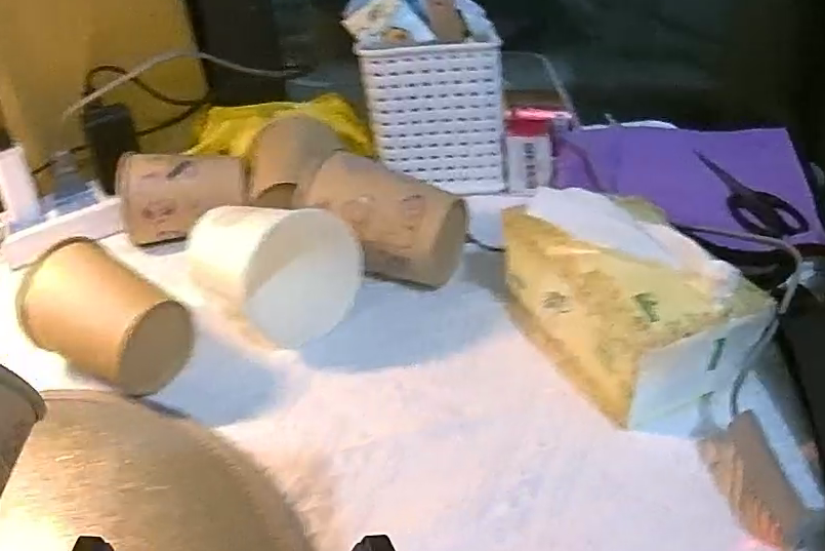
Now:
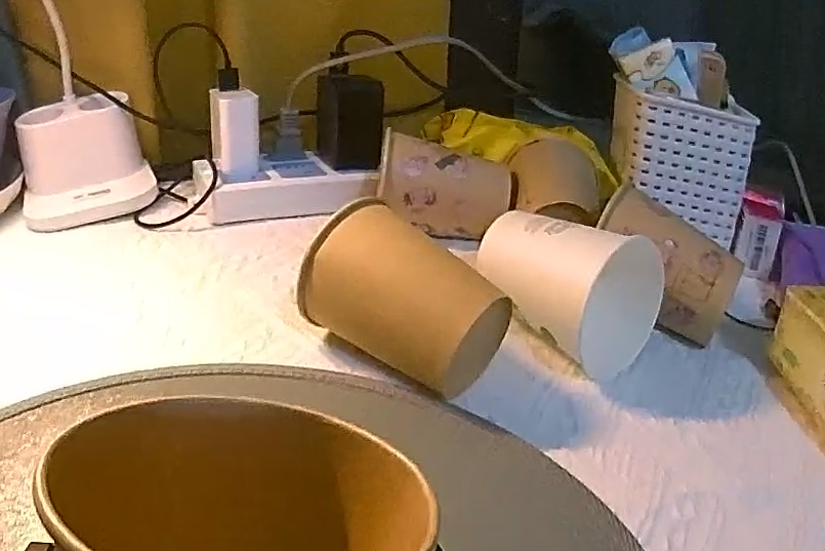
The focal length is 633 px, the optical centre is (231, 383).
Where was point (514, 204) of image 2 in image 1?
[243, 194]
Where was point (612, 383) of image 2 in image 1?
[309, 347]
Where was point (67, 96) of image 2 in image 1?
out of view
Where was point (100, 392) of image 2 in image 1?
out of view
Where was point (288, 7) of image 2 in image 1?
[41, 62]
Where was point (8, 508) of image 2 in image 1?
out of view
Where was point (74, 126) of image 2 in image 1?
out of view
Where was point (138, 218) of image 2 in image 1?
out of view
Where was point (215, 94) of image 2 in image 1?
out of view
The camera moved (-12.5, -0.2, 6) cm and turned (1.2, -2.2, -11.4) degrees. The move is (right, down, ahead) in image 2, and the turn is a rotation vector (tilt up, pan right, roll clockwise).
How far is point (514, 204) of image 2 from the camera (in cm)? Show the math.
Same point in image 1: (243, 194)
Lens distortion: too large to triangulate
Estimated depth ≈ 35.5 cm
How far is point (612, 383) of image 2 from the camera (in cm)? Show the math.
Same point in image 1: (309, 347)
Lens distortion: too large to triangulate
Estimated depth ≈ 26.3 cm
